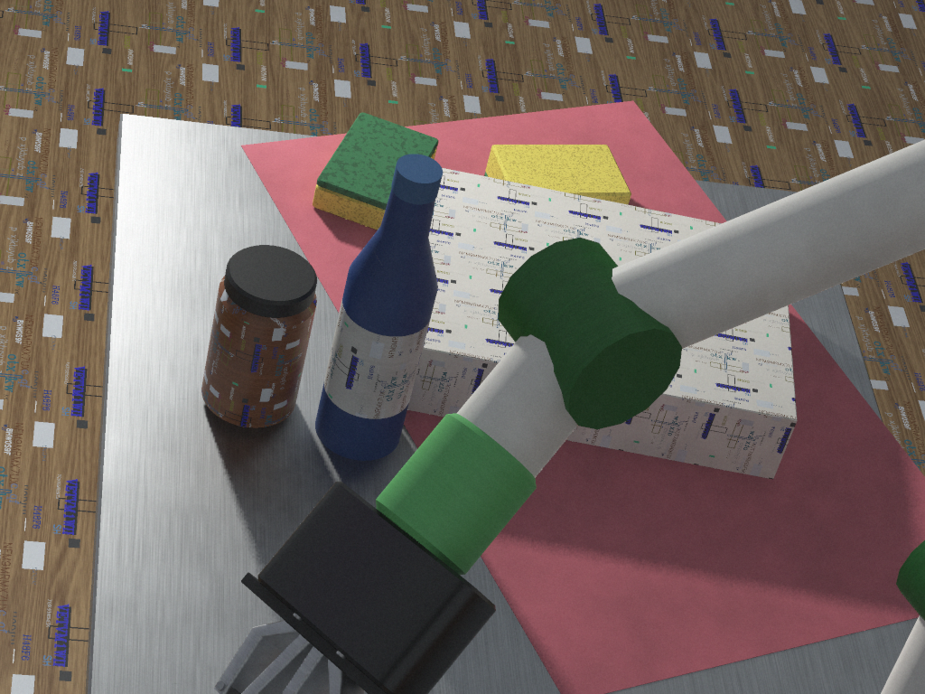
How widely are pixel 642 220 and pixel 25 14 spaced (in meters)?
1.931

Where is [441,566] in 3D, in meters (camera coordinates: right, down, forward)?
(-0.010, 0.100, 1.048)

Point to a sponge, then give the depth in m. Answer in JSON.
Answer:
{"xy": [367, 169], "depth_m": 1.778}

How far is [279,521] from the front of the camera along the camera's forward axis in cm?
152.0

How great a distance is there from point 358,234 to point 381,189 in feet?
0.128

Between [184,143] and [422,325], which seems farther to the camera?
[184,143]

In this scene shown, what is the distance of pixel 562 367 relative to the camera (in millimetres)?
1063

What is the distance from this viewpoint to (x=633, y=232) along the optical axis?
173.3 cm

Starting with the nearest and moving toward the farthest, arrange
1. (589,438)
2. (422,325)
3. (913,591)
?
(913,591) < (422,325) < (589,438)

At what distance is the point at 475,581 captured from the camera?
4.973 ft

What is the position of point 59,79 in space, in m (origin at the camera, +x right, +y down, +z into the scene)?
(-0.587, -0.389, 3.354)

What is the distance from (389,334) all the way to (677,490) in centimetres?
25.4

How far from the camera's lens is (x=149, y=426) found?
1.563m

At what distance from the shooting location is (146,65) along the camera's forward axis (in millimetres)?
3424

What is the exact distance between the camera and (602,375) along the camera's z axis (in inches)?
41.82

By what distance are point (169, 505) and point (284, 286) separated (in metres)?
0.162

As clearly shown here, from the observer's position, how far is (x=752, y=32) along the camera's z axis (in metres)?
3.837

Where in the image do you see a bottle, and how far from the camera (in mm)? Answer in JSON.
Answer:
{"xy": [383, 322], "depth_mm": 1496}

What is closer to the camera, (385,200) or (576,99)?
(385,200)
